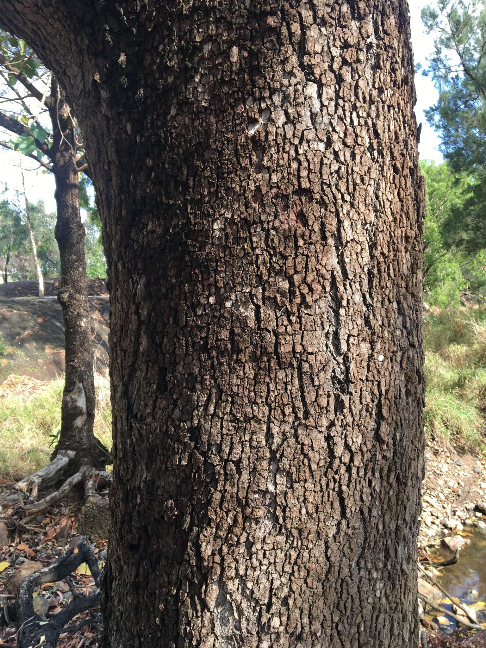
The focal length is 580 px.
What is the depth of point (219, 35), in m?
1.57
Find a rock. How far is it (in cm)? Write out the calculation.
Position in the image: (95, 519)
Edges: (91, 541), (97, 495)
Size in the image = √((97 - 91)² + (541 - 495)²) = 46 px
Actual size ≈ 27.9 cm
Depth = focal length × actual size / size in the image = 580 × 27.9 / 46 = 351.8 cm
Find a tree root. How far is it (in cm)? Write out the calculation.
Position in the image: (52, 476)
Edges: (17, 489), (107, 472)
Size in the image = √((107 - 17)² + (489 - 472)²) = 92 px
Actual size ≈ 59.8 cm
Depth = focal length × actual size / size in the image = 580 × 59.8 / 92 = 377.0 cm
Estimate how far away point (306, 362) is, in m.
1.61
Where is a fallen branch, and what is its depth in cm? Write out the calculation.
Position in the image: (448, 613)
Edges: (419, 596), (476, 629)
Size in the image = √((476 - 419)² + (629 - 596)²) = 66 px
Actual size ≈ 35.1 cm
Depth = focal length × actual size / size in the image = 580 × 35.1 / 66 = 308.5 cm
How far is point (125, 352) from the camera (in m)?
1.74
